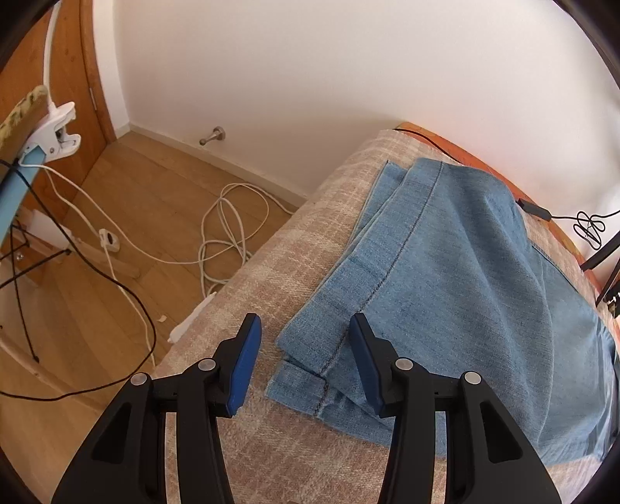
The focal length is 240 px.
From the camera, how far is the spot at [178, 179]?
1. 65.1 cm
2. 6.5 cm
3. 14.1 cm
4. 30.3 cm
1. 65.1 cm
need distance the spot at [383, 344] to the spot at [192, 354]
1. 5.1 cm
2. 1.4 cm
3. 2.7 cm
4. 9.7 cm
4. 9.7 cm
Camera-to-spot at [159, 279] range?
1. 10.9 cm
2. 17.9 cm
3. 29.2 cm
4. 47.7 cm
4. 47.7 cm
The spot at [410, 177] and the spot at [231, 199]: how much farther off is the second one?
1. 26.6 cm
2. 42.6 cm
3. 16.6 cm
2. 42.6 cm
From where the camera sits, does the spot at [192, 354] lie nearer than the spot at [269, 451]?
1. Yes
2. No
2. No
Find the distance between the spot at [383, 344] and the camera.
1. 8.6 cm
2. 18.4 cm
1. 8.6 cm
